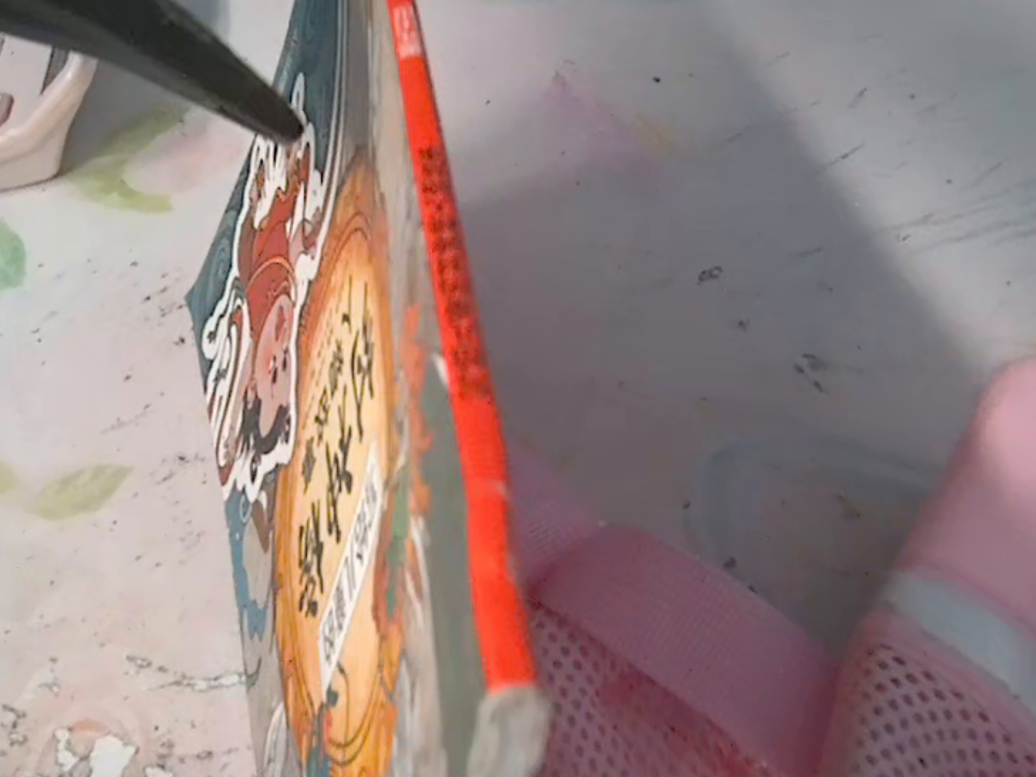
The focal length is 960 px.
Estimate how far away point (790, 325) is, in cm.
28.4
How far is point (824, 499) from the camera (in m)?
0.251
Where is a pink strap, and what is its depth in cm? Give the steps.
Pixel: (672, 614)
Opposite edges: (630, 665), (703, 563)
Size in the image = √((703 - 630)² + (665 - 563)²) = 125 px
Real size ≈ 2.5 cm
Depth = focal length × real size / size in the image = 960 × 2.5 / 125 = 19.2 cm
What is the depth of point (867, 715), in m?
0.172
